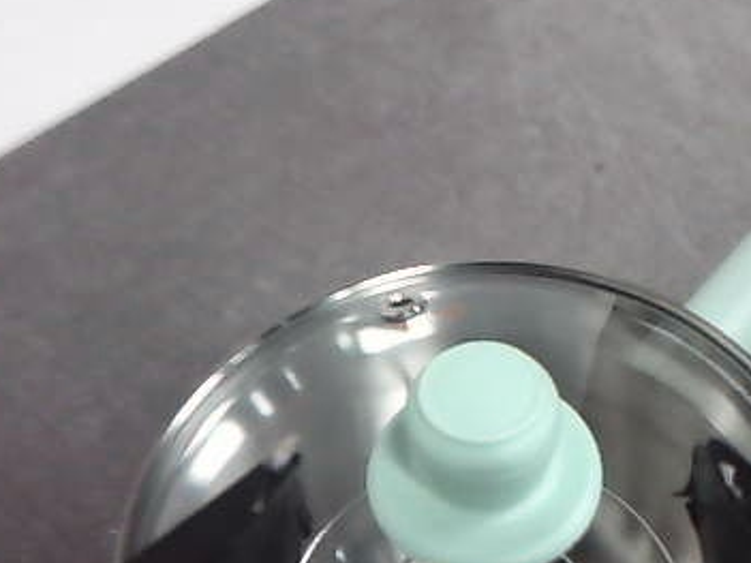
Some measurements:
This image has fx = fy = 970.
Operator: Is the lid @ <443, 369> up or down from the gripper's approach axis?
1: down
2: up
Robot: 1
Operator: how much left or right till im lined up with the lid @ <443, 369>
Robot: 0.012 metres left
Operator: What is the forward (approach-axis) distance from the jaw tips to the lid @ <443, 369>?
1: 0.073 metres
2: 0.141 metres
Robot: 1
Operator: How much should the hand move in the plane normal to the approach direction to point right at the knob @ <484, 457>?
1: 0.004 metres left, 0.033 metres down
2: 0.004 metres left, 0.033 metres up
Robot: 1
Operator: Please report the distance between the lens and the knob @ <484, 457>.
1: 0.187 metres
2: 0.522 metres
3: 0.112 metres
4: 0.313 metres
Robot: 1
